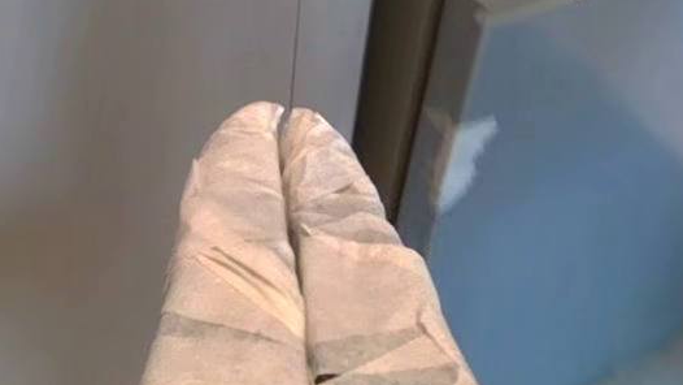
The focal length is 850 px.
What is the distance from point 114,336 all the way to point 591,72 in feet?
1.546

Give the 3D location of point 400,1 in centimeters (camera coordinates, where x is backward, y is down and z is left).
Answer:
(-68.1, -15.1, -4.3)

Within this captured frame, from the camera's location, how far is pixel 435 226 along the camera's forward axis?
30.25 inches

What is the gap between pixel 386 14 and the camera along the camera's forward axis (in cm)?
69.7

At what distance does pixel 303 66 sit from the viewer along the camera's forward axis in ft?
2.183

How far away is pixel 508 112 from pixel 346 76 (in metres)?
0.133

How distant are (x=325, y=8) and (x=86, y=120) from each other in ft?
0.649

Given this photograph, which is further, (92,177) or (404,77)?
(404,77)

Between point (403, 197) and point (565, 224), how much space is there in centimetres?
21.2

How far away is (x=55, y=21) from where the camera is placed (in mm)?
500

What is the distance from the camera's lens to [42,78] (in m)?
0.522

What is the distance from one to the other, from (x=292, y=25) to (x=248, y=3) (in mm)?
52

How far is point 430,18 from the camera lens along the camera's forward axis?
672mm

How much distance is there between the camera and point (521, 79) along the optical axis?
689mm

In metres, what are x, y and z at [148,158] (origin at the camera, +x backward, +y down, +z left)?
(-0.629, -0.027, 0.148)

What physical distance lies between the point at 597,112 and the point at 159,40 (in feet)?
1.365

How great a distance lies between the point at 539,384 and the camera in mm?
1228

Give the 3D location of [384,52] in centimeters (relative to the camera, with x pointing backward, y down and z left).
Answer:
(-72.2, -11.7, -3.3)

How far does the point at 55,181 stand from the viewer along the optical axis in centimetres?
58.6
